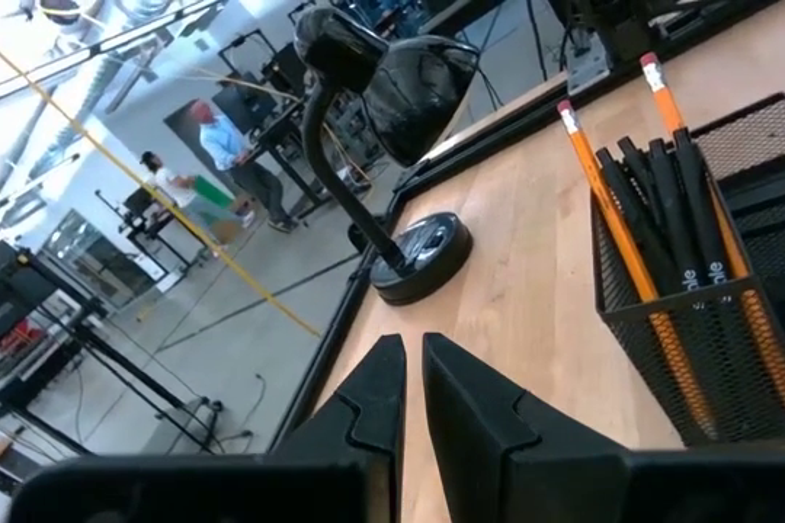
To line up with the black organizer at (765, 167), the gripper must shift right.
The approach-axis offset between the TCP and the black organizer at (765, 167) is 8.6 in.
